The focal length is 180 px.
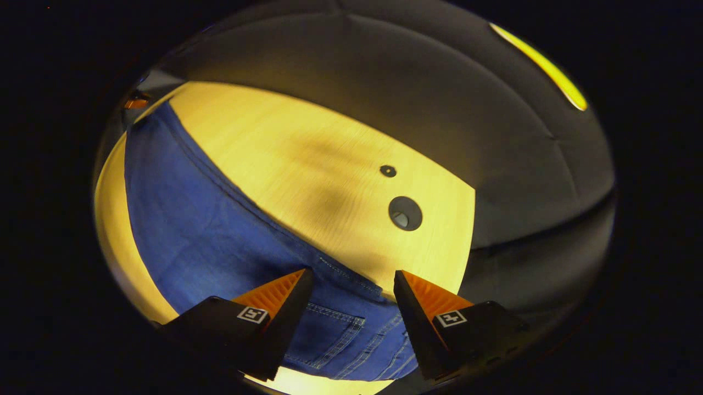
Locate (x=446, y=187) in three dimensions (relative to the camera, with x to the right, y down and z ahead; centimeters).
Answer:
(17.0, -3.0, 28.6)

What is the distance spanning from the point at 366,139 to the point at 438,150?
129mm

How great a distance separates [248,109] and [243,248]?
0.916 feet

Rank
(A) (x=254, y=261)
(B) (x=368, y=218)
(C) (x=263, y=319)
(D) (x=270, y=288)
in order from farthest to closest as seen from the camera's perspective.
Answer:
(B) (x=368, y=218) > (A) (x=254, y=261) > (D) (x=270, y=288) > (C) (x=263, y=319)

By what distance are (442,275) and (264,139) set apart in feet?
1.127

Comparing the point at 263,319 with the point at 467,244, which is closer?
the point at 263,319

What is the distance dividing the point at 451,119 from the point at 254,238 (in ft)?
1.012

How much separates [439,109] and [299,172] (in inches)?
8.67

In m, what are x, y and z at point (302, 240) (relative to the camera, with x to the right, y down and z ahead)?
(-0.053, 0.047, 0.177)

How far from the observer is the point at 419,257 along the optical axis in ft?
0.690

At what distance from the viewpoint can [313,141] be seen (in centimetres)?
24.7

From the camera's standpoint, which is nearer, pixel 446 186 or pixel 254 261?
pixel 254 261

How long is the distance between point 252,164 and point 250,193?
49 millimetres

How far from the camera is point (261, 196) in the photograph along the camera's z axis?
18.9 centimetres

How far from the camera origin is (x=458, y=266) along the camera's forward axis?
219 millimetres

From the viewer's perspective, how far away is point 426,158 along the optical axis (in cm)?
30.3

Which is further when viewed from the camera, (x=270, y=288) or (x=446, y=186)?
(x=446, y=186)

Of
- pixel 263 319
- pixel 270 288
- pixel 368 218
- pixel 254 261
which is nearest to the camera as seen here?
pixel 263 319

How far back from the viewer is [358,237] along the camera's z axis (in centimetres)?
20.2

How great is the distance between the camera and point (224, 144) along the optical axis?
201 mm

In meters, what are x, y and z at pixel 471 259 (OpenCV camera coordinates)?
(0.387, 0.212, 0.447)

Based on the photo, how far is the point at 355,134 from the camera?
0.914 ft

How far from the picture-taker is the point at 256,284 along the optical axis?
5.54 inches
